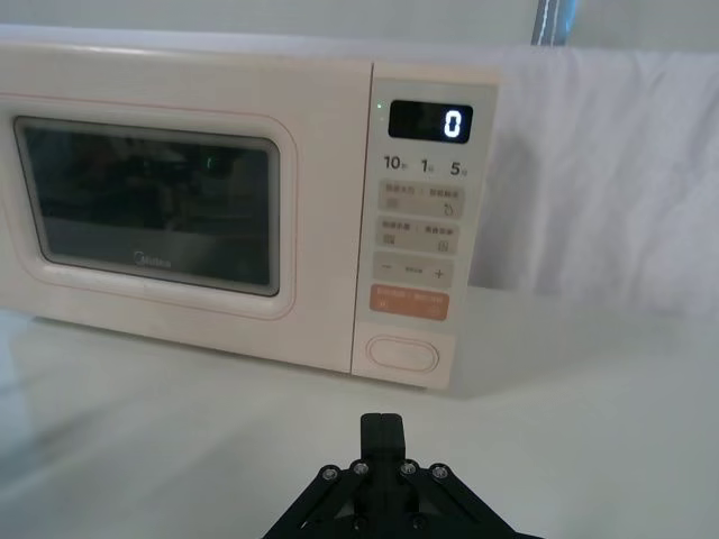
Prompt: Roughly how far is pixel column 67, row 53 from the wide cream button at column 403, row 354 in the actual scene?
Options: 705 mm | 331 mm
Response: 331 mm

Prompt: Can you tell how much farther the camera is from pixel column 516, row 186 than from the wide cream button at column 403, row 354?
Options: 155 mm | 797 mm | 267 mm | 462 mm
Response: 267 mm

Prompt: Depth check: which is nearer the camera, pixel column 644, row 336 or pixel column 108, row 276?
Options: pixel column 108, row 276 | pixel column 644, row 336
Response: pixel column 108, row 276

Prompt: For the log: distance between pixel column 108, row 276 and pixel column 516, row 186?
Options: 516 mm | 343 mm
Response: 516 mm

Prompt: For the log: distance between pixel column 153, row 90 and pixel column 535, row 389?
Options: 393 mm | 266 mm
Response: 393 mm

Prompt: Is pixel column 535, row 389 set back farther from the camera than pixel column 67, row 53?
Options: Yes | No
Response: Yes

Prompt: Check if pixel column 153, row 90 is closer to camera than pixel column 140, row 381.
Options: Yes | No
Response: Yes

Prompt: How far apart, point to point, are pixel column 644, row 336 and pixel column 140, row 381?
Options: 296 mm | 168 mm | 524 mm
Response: 524 mm

